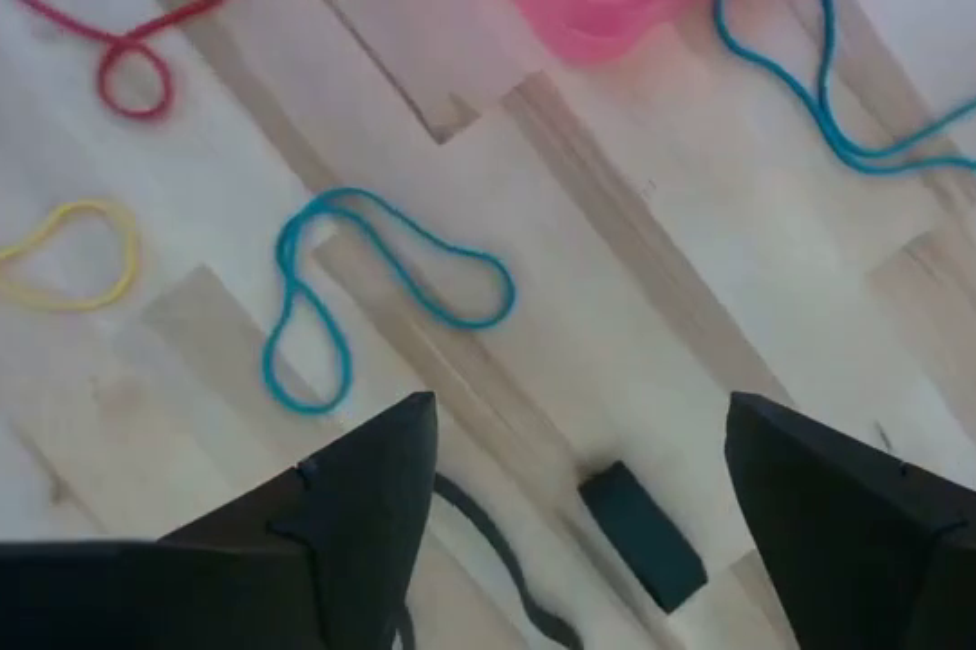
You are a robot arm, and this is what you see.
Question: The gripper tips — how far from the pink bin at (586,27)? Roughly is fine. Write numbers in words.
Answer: Six inches.

